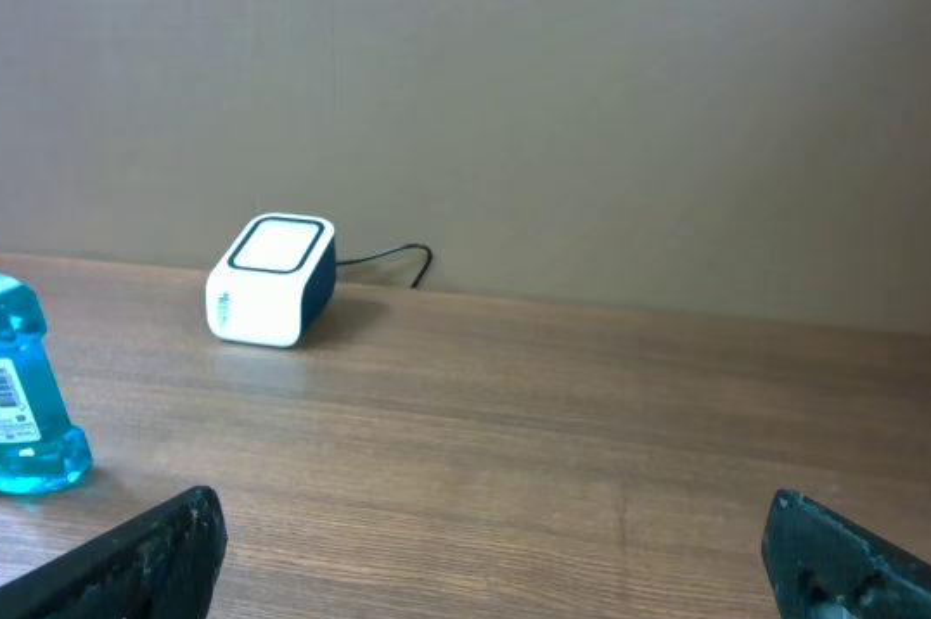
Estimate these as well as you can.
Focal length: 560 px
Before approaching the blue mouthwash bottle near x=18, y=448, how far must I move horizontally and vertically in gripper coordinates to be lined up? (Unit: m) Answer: 0.276 m left; 0.135 m down
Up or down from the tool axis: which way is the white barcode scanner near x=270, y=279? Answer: down
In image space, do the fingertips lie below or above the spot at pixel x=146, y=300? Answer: below
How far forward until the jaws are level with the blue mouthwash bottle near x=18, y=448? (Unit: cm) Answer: ~18.4 cm
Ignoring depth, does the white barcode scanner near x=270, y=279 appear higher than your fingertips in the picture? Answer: yes
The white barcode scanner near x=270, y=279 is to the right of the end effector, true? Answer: no
